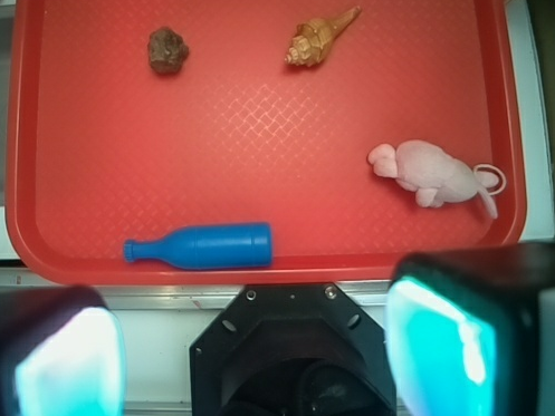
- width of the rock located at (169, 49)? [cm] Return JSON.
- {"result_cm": 3.1}
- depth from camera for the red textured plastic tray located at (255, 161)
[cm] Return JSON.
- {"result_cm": 29.5}
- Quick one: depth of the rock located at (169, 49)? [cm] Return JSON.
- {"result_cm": 28.6}
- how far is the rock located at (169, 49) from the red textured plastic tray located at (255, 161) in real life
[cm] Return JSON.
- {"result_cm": 11.0}
